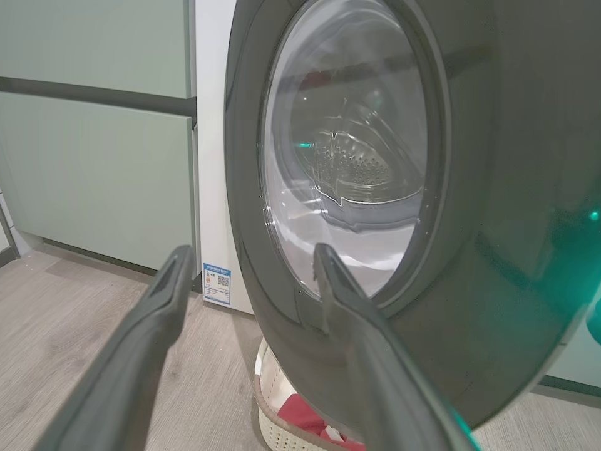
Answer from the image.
Input: delta depth point (14,158) vs point (213,46) (centimeters)? Use a full sentence.
Output: Relative to the camera, point (14,158) is deeper than point (213,46) by 20.0 centimeters.
Input: Between point (138,132) and point (578,431), which is at greater depth? Use a full sentence.
Output: When point (138,132) and point (578,431) are compared by camera distance, the farther is point (578,431).
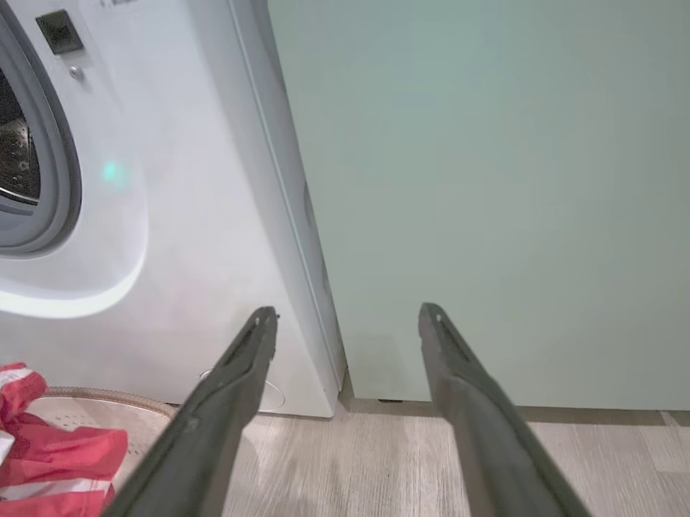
Input: Between the white washing machine @ (172,216) and point (208,320), which is at greater depth? Use a full sentence.
Output: When the white washing machine @ (172,216) and point (208,320) are compared by camera distance, the farther is point (208,320).
